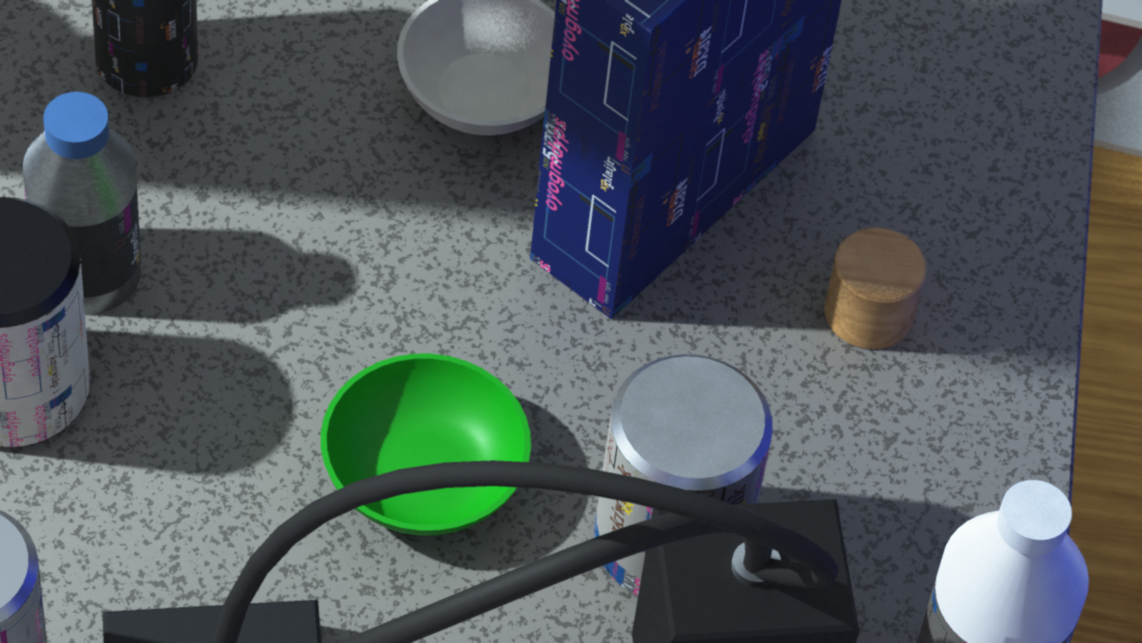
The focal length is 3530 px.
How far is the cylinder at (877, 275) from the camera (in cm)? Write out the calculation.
True span ≈ 6.0 cm
Opposite edges: (860, 347), (889, 230)
Span in the image = sqrt((889 - 860)^2 + (347 - 230)^2) = 121 px
Distance = focal length * true span / span in the image = 3530 * 6.0 / 121 = 175.0 cm
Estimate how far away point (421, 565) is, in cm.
167.5
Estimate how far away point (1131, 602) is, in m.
2.686
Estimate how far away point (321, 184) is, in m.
1.800
